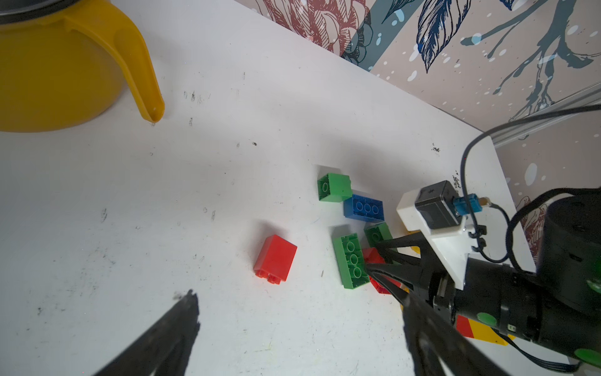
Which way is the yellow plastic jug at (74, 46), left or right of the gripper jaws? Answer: Left
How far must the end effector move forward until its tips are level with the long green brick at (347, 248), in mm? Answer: About 166 mm
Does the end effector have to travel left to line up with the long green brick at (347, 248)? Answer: No
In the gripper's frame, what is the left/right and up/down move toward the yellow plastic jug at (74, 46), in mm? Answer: 163 mm left, 102 mm up
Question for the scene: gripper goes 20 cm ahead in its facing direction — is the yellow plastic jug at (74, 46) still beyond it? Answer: No
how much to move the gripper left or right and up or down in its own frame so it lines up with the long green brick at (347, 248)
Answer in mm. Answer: 69 mm right, 124 mm down
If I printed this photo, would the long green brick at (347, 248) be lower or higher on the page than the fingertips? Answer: Higher
